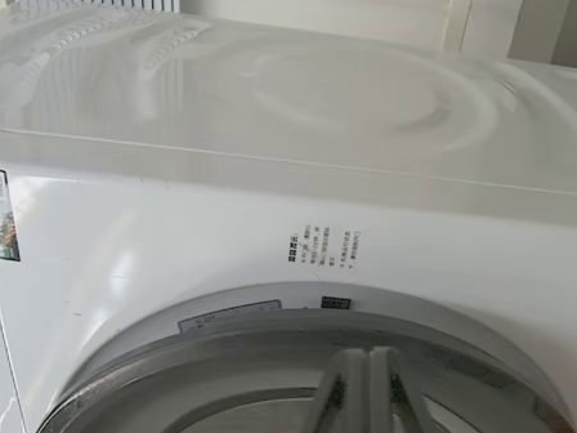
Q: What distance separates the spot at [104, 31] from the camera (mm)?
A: 729 millimeters
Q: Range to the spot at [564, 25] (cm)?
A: 110.4 centimeters
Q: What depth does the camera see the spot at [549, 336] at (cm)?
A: 45.1 centimeters
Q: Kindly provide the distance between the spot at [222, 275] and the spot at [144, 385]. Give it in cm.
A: 9.4 centimeters
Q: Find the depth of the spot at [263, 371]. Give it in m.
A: 0.438 meters
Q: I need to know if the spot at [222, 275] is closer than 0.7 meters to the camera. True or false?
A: True
